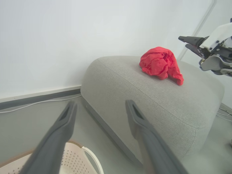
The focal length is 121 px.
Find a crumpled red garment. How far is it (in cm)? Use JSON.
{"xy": [159, 62], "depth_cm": 44.7}
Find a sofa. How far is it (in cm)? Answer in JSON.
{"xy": [180, 104], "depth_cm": 39.1}
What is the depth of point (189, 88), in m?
0.503
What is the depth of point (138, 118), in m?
0.081
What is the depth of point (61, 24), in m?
0.521
